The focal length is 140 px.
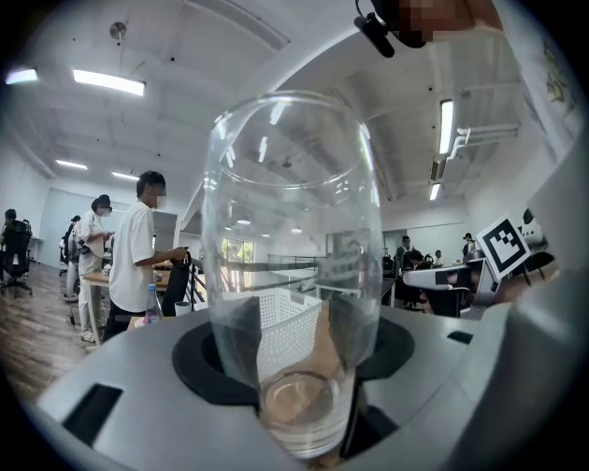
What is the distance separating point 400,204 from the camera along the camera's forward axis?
4841 millimetres

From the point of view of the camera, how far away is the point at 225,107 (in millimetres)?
1838

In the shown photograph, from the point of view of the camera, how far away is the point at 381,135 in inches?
83.35

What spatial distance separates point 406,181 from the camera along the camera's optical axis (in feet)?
12.307

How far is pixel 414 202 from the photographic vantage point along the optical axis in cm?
445.0

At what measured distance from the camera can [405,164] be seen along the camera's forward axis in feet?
9.637

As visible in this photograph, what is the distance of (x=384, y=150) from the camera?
8.308 ft

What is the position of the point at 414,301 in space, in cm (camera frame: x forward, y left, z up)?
(181.5, -199.6, -111.2)

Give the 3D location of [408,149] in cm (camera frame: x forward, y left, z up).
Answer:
(241.3, -262.1, 195.7)

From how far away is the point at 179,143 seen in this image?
7.911 feet

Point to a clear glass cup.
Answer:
(294,267)
